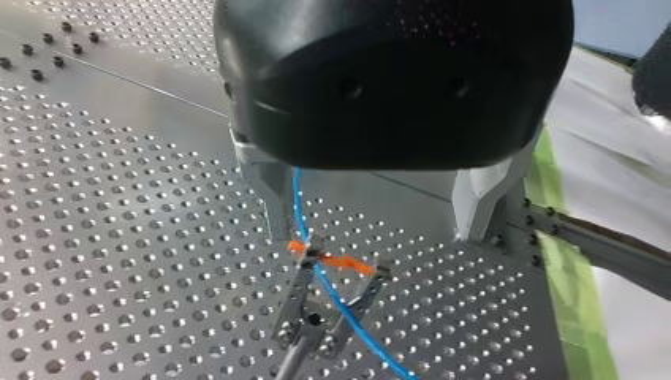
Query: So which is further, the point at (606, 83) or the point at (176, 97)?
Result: the point at (606, 83)
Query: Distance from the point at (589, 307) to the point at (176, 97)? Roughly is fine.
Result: roughly 44 centimeters
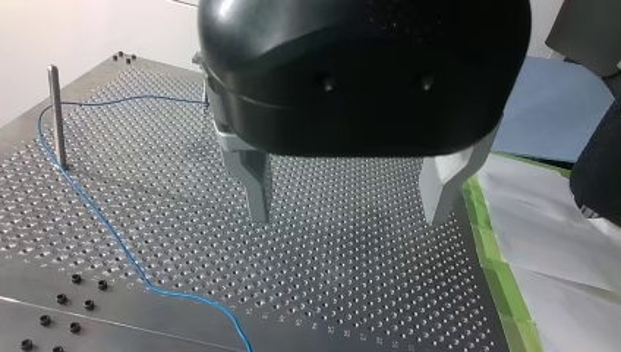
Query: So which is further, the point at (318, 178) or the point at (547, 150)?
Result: the point at (547, 150)
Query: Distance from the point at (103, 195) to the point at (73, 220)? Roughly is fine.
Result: roughly 6 centimeters
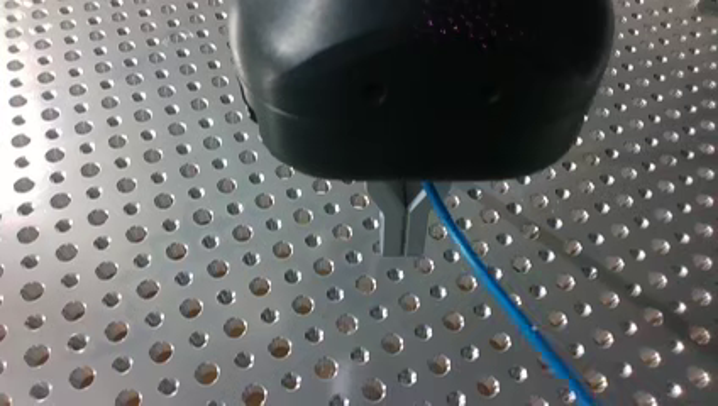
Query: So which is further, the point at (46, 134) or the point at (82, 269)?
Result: the point at (46, 134)
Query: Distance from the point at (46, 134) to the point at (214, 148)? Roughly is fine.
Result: roughly 8 centimeters
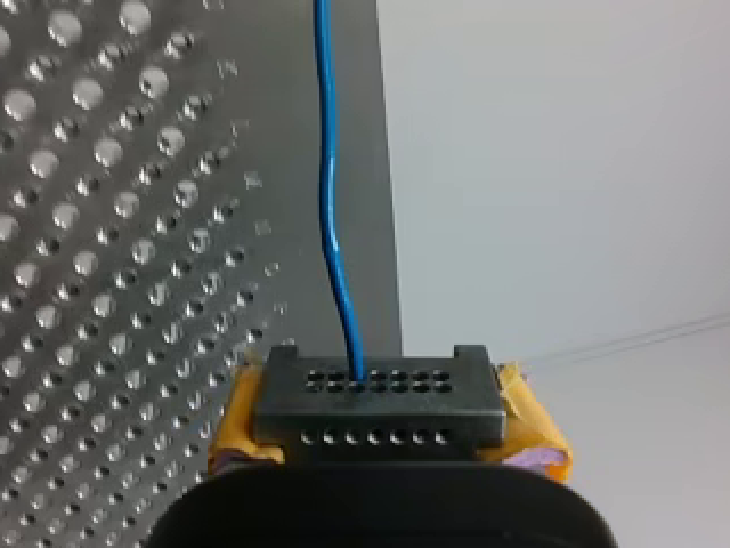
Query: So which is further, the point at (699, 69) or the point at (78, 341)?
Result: the point at (699, 69)
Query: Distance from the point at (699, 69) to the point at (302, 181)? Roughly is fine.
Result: roughly 82 centimeters
